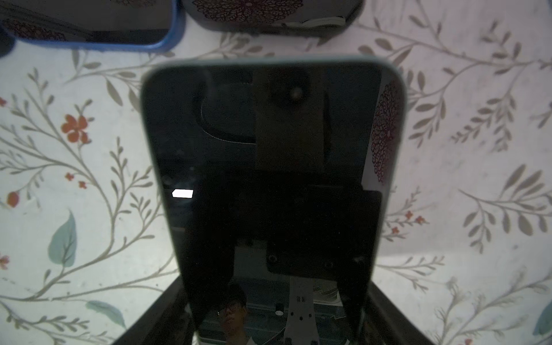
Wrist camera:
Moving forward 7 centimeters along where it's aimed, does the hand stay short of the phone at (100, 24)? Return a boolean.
False
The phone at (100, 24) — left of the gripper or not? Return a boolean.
True
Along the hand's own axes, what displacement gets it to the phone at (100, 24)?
Left: 7.0 centimeters, up: 10.2 centimeters, forward: 3.0 centimeters
